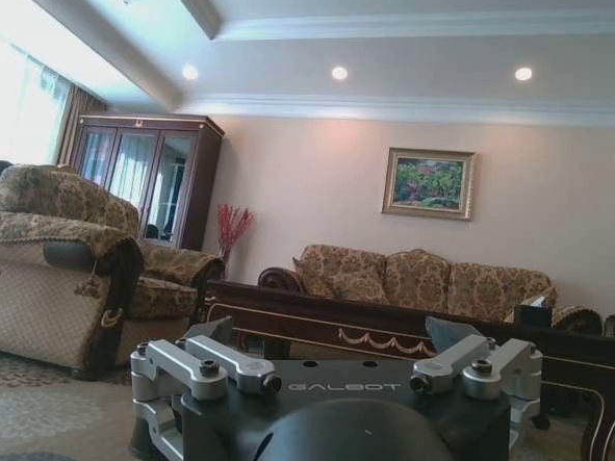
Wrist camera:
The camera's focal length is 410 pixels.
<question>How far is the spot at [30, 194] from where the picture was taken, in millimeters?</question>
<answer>About 2068 mm</answer>
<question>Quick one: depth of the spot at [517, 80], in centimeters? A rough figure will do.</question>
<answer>About 348 cm</answer>
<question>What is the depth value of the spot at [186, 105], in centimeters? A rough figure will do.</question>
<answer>About 474 cm</answer>
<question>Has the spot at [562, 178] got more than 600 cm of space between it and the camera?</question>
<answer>No</answer>
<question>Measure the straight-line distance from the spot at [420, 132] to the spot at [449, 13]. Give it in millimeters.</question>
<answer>About 1200 mm</answer>
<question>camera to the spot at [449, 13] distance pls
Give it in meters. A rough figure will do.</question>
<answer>About 2.99 m</answer>
